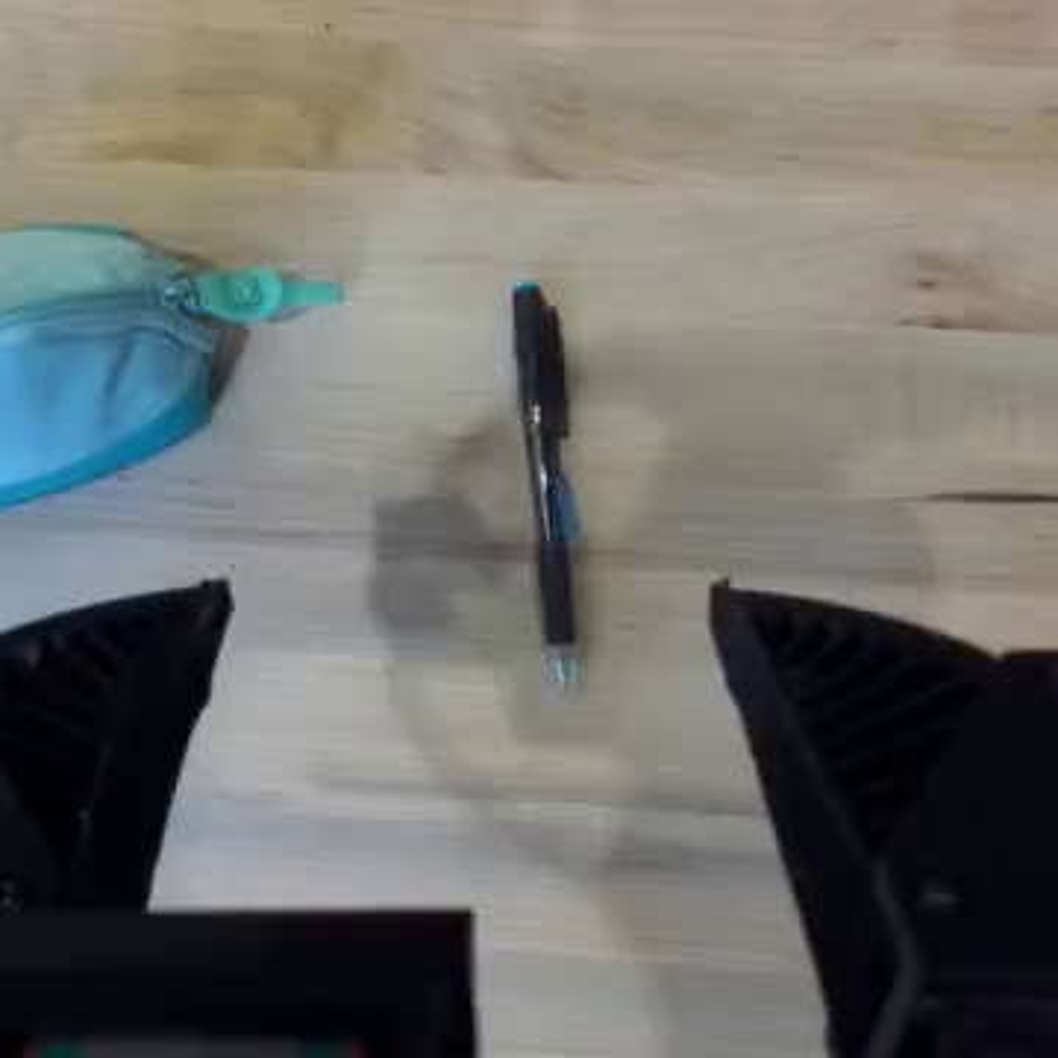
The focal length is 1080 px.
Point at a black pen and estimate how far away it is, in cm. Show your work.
Location: (536, 318)
Edges: (534, 282), (565, 686)
Apparent span = √((565 − 534)² + (686 − 282)²) = 405 px
Actual span ≈ 14.6 cm
Distance = focal length × actual span / apparent span = 1080 × 14.6 / 405 = 38.9 cm
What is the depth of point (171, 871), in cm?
41.1
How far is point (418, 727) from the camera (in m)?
0.40
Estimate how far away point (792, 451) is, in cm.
38.5
